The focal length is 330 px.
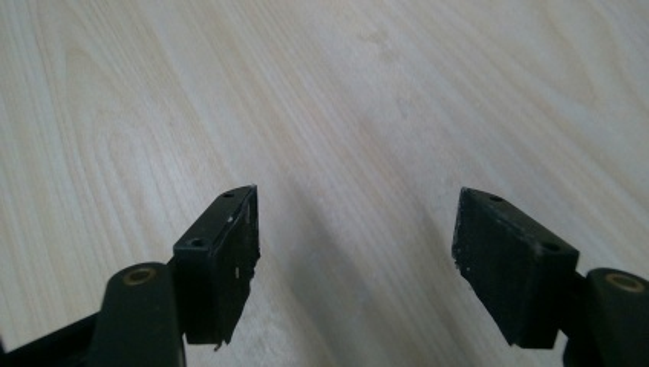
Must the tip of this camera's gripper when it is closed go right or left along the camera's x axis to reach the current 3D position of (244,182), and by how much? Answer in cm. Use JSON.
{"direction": "left", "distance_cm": 4.0}

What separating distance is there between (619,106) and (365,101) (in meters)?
0.094

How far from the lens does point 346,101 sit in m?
0.133

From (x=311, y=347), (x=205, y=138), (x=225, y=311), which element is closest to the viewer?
(x=225, y=311)

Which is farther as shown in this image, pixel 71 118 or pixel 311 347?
pixel 71 118

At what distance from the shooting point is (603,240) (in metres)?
0.114

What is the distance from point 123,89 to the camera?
144mm

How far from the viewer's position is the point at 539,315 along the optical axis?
68mm

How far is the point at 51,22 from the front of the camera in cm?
15.6

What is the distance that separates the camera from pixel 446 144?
0.413ft

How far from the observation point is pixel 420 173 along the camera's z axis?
0.124 meters

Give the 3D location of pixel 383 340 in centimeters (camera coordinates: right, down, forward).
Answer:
(2.1, 5.3, 11.3)

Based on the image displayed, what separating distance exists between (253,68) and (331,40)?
0.035 metres

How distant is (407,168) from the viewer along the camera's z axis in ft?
0.411

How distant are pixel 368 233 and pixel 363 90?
0.057 metres

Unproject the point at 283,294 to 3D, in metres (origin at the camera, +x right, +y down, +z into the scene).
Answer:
(-0.014, 0.039, 0.119)

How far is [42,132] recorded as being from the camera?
143 mm

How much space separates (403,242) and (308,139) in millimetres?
53

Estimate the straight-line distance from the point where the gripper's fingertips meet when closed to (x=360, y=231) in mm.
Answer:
14

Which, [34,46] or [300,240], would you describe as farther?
[34,46]

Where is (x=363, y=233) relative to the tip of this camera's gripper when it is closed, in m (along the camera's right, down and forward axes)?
(0.006, 0.010, 0.009)

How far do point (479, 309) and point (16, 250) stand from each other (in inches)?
6.99

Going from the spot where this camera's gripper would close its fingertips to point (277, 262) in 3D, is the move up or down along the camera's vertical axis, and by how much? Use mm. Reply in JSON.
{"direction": "down", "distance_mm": 20}

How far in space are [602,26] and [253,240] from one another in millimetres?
156

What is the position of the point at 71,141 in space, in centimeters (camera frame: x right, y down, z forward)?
(-10.8, -1.8, 14.1)

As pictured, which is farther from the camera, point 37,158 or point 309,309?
point 37,158

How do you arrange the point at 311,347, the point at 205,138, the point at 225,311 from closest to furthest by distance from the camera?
the point at 225,311 < the point at 311,347 < the point at 205,138
